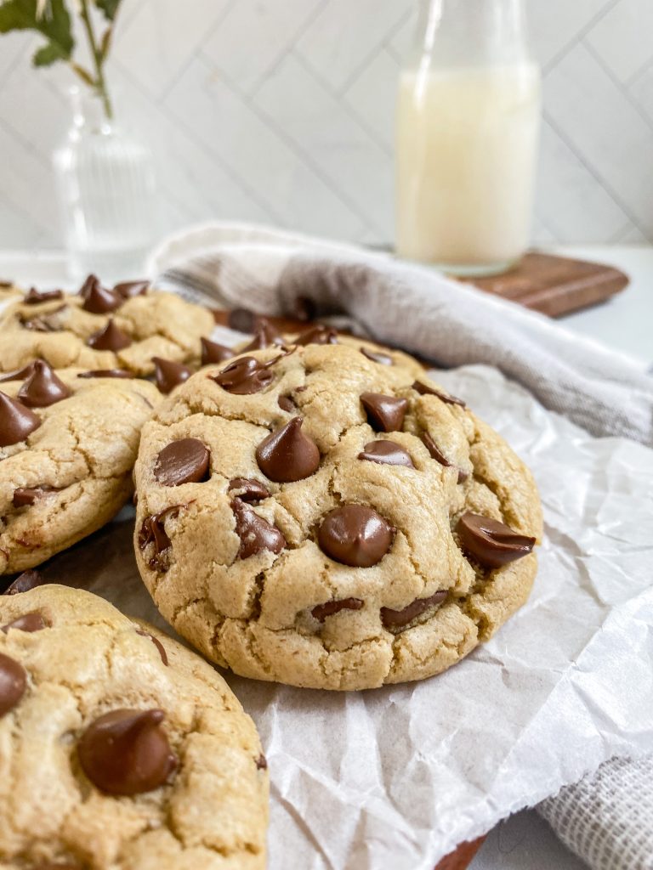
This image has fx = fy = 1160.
To fit around the chocolate chunk at column 126, row 752, the fingers should spread 0.5 inches.
The chocolate chip cookie at column 330, row 516 measures 3.0 inches across.
The scene depth at the chocolate chip cookie at column 330, row 516 is 8.3 inches.
